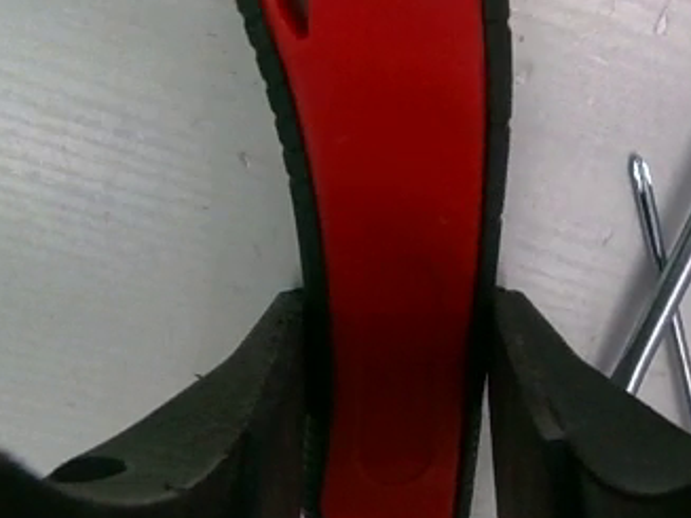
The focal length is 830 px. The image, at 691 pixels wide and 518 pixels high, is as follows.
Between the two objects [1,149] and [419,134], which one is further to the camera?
[1,149]

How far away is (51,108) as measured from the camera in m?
0.14

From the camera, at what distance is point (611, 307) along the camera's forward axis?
15.3 centimetres

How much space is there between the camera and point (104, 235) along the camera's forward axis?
0.15 metres

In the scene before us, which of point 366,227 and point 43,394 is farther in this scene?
point 43,394

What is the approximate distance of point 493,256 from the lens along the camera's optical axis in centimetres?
13.1

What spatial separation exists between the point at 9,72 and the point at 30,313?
43 millimetres

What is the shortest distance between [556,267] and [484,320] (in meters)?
0.02

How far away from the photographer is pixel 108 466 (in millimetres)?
78

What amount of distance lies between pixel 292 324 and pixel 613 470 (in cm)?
6.5

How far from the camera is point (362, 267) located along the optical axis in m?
0.13

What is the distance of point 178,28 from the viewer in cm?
13.4

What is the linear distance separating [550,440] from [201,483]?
33mm

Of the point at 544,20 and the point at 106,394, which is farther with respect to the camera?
the point at 106,394

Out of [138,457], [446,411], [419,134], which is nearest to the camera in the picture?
[138,457]

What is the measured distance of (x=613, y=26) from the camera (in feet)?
0.44

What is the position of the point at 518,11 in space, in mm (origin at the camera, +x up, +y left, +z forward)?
(41, -29, 133)

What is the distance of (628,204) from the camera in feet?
0.48

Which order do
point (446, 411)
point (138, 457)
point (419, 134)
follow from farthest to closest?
point (446, 411) > point (419, 134) > point (138, 457)

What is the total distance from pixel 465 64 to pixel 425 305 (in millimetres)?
39

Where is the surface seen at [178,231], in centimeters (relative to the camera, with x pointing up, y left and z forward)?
(0.5, 2.9, 14.7)

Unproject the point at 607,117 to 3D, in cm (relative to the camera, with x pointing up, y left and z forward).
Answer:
(2.5, -4.5, 14.0)

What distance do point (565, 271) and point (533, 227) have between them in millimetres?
11
